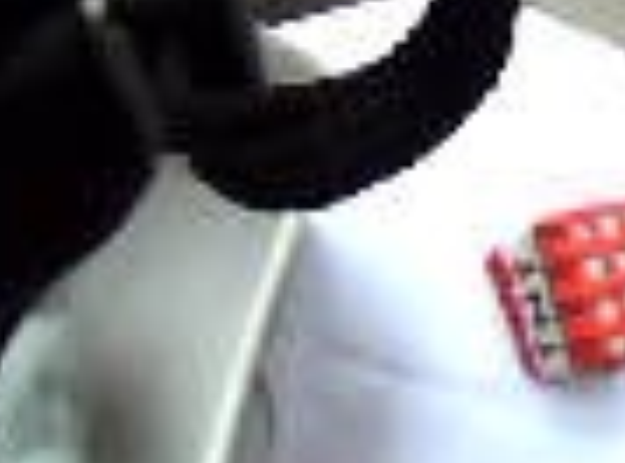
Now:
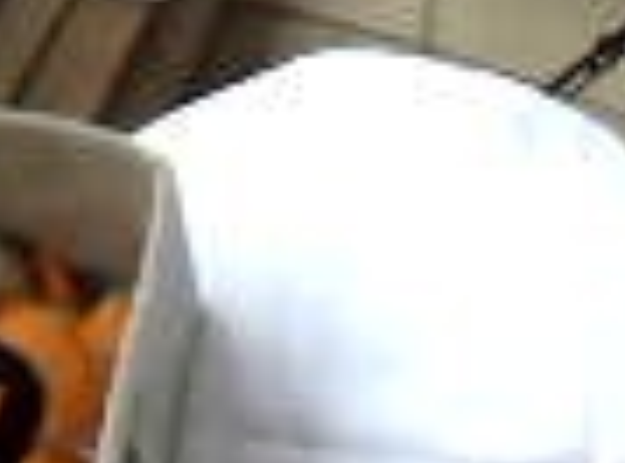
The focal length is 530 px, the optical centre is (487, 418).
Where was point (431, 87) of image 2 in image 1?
[544, 42]
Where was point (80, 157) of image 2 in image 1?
moved
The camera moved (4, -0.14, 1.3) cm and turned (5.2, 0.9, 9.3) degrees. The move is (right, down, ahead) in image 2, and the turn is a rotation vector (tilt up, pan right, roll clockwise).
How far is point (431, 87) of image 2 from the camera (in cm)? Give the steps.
In image 1: (544, 42)
Lens distortion: too large to triangulate
Estimated depth ≈ 50.3 cm
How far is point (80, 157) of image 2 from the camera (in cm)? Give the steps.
In image 1: it moved, so can't triangulate
Estimated depth ≈ 22.4 cm
